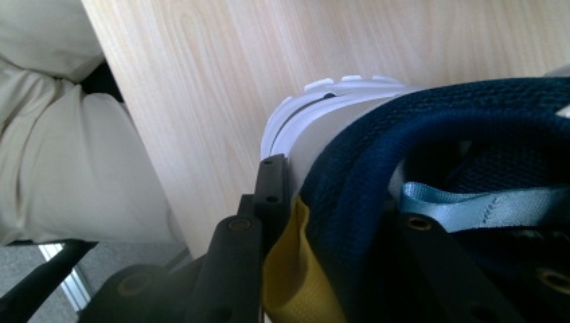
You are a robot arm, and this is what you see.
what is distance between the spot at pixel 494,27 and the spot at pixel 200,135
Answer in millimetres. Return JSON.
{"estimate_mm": 240}

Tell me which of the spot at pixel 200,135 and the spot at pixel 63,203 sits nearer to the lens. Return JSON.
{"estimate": "spot at pixel 200,135"}

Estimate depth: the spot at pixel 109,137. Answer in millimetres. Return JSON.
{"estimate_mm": 338}

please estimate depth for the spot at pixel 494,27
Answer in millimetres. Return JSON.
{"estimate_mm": 215}

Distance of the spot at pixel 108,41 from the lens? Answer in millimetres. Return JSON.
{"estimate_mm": 234}

